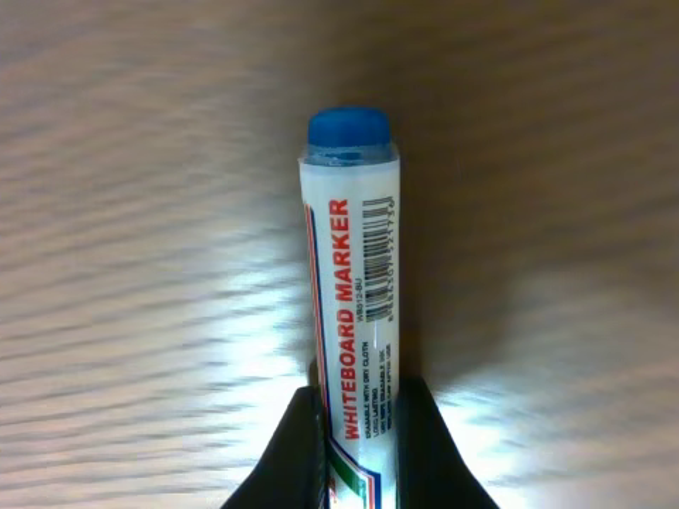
Point (443,144) lies at roughly 3.1 inches from the camera.
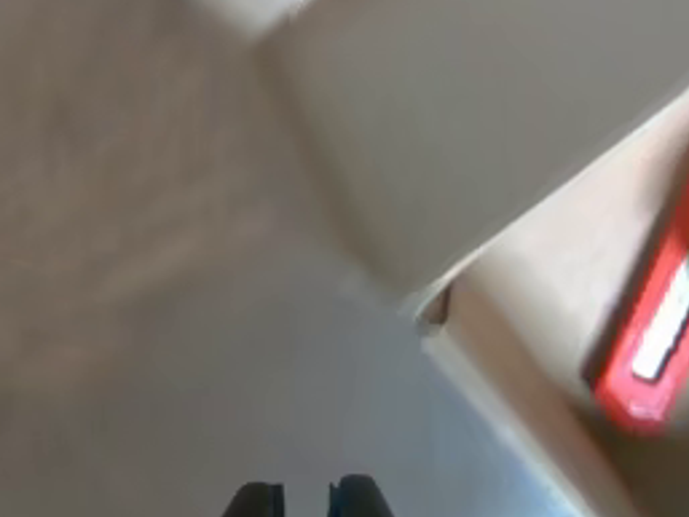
Point (38,304) lies at roughly 12.7 inches from the camera.
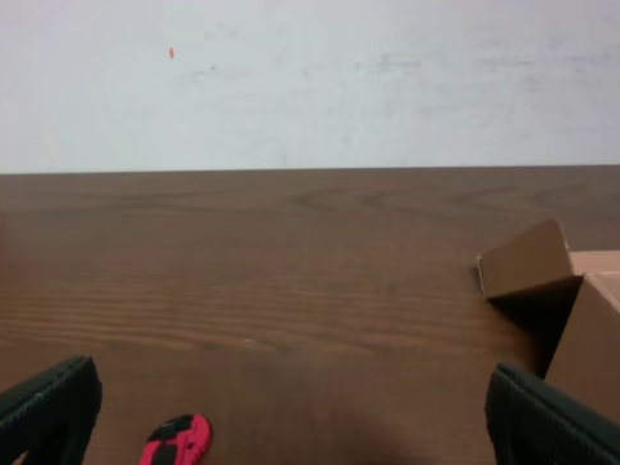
Point (366,401) lies at roughly 11.1 inches from the camera.
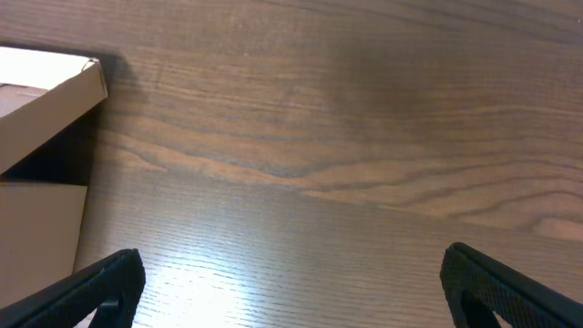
Point (393,88) lies at roughly 11.7 inches from the camera.
